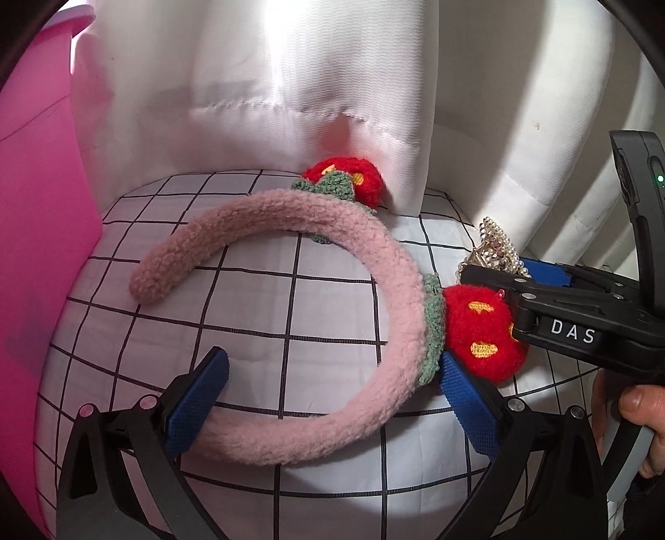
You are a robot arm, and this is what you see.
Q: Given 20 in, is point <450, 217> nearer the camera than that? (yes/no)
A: yes
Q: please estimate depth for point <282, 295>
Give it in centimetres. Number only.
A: 13.8
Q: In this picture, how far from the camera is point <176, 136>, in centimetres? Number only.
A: 17.9
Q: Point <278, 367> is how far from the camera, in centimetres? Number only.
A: 11.3
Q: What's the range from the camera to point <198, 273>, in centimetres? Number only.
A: 13.9
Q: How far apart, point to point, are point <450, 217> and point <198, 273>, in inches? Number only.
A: 8.1
